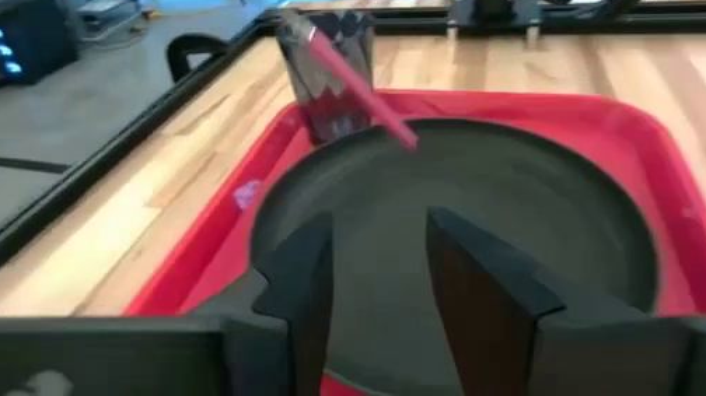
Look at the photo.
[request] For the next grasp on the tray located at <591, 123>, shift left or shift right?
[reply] Right, I think.
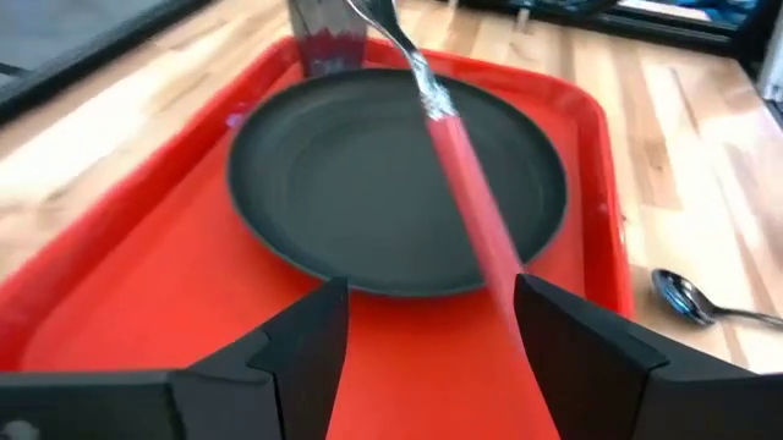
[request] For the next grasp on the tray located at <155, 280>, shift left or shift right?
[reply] Left, I think.
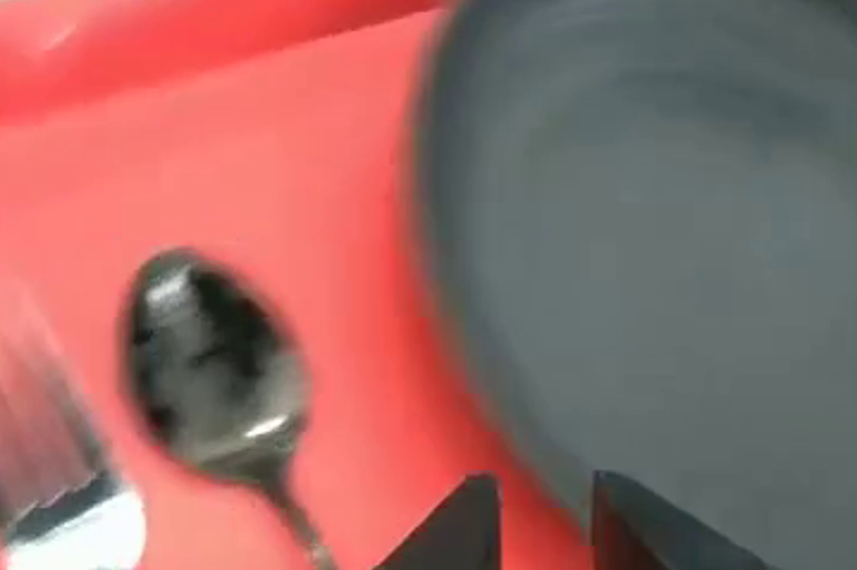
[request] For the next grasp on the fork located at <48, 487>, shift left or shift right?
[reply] Left, I think.
